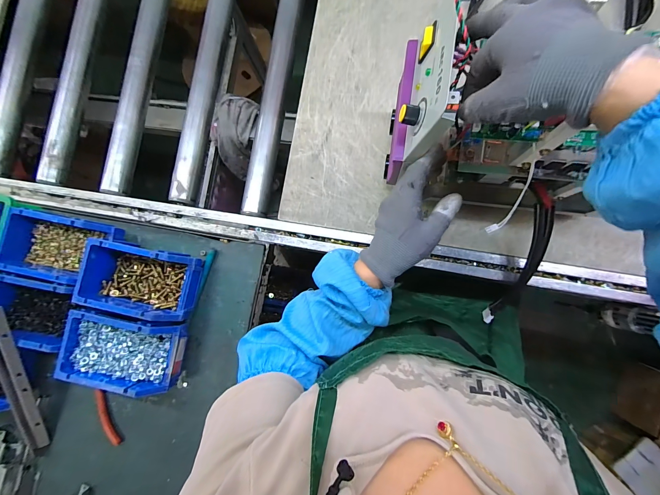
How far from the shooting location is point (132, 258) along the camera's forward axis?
0.480m

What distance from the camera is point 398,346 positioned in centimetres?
28.5

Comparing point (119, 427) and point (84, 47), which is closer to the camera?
point (119, 427)

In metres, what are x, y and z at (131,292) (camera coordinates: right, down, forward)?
(-0.326, 0.074, 0.469)

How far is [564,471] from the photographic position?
18.1 cm

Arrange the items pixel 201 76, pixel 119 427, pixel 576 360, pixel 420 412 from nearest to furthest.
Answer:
pixel 420 412 < pixel 119 427 < pixel 201 76 < pixel 576 360

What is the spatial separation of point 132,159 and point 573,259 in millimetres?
828

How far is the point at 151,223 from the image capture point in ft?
1.736

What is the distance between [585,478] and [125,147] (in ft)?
2.596

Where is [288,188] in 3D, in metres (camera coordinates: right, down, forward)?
(-0.073, -0.104, 0.505)

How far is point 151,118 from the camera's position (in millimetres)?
820

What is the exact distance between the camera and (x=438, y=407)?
0.220m

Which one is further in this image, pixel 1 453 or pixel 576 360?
pixel 576 360

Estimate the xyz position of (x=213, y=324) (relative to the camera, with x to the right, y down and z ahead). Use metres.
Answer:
(-0.195, 0.128, 0.477)

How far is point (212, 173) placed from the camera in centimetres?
84.1

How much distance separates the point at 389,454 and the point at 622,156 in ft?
0.810

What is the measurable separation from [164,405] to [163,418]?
0.021 meters

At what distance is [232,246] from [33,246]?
0.345 meters

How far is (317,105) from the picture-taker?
1.679ft

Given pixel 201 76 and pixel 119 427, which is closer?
pixel 119 427

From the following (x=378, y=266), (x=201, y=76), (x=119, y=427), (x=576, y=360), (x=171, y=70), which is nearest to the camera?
(x=378, y=266)

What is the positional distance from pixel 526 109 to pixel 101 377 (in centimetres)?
61.4

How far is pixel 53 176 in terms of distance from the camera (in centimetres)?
60.3
